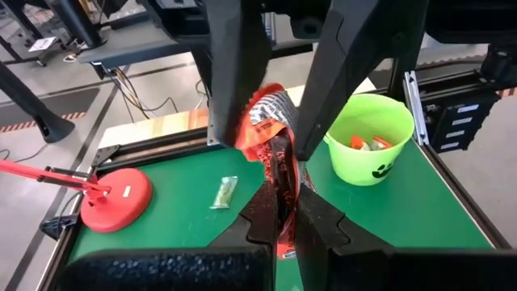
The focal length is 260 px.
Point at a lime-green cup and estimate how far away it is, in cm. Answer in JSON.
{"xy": [374, 115], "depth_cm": 50.8}
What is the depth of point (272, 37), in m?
0.85
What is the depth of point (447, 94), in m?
0.60
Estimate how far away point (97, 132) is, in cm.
229.1
